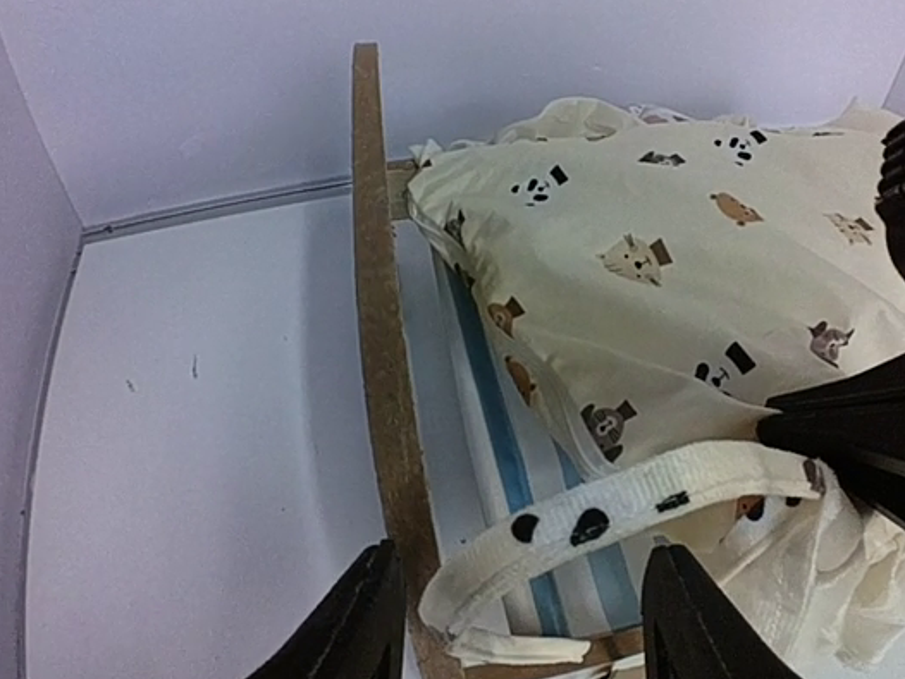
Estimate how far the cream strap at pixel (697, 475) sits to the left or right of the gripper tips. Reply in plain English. Relative to the jaws, the side-to-side position of the cream strap at pixel (697, 475) is 33 mm right.
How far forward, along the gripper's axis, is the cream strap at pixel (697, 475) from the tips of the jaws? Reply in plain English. In the pointing direction, the distance still to close between the jaws and the cream strap at pixel (697, 475) is 19 mm.
